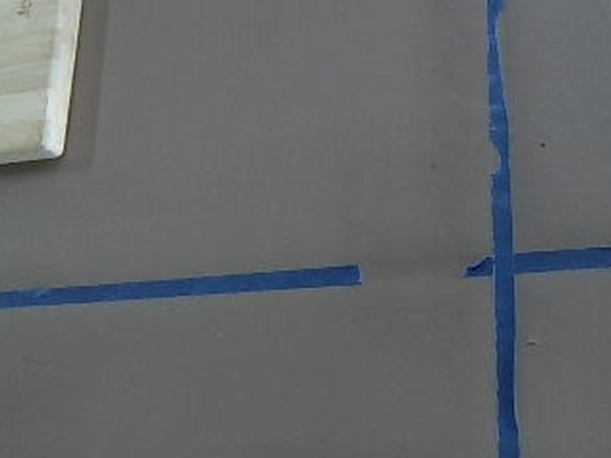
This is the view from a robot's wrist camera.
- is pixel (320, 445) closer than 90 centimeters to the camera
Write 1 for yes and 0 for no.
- 1
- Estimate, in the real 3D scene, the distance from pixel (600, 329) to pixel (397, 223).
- 11.1 centimeters.
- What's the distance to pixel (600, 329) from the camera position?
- 38.9 centimeters.
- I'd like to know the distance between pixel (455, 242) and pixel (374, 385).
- 7.9 centimeters.
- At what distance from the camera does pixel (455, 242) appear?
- 42.7 centimeters.
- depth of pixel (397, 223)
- 44.2 centimeters.
